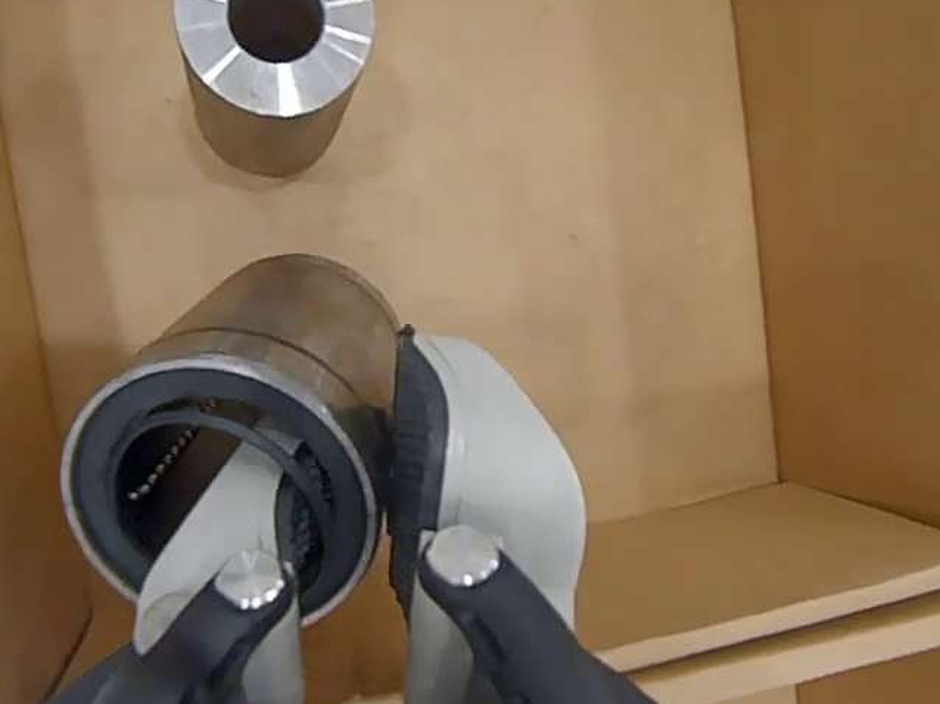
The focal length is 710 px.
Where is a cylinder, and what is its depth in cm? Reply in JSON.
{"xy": [271, 5], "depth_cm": 13.5}
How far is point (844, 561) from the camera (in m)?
0.153
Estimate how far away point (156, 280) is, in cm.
17.7
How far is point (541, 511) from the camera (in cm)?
9.9
